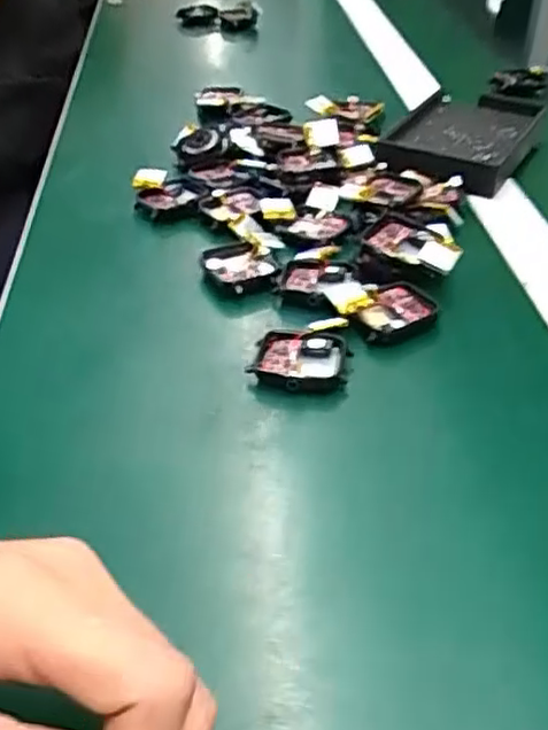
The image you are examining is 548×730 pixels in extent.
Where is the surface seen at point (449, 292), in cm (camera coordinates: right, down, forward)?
(10.3, -4.2, 42.4)

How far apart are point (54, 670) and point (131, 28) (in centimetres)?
93.1

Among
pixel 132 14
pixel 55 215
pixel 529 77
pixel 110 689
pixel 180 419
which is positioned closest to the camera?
pixel 110 689

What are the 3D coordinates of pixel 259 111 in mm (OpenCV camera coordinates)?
(-12, -203, 604)

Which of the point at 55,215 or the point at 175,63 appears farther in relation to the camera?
the point at 175,63

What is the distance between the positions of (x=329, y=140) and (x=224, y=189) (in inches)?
3.41

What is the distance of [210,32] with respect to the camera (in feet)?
2.729

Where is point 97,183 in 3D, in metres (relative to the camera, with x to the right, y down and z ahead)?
(-0.134, -0.136, 0.562)

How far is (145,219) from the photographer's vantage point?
0.489 metres

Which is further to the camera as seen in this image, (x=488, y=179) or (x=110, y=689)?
(x=488, y=179)

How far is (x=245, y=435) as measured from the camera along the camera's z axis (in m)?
0.326

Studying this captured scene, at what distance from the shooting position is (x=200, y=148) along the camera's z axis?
1.775 ft

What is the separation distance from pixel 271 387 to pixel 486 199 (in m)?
0.250

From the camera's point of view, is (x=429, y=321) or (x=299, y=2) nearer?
(x=429, y=321)

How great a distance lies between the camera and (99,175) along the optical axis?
57.2 cm

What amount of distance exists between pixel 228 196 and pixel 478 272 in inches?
6.85

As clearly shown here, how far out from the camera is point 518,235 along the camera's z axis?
0.493 m

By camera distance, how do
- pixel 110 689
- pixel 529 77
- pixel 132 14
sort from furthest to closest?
1. pixel 132 14
2. pixel 529 77
3. pixel 110 689

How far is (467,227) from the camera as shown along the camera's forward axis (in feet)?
1.513

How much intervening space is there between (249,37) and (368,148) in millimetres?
376

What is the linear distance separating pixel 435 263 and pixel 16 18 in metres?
0.714

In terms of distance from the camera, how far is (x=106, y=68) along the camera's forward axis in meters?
0.931

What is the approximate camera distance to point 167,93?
85.0cm
